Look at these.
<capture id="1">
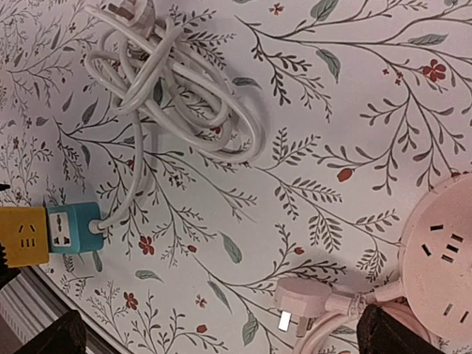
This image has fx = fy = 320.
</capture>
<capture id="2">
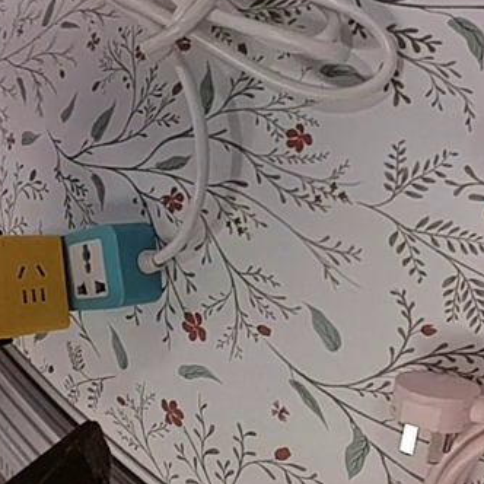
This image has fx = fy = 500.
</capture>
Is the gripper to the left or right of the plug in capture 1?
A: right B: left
A
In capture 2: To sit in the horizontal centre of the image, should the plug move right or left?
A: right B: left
B
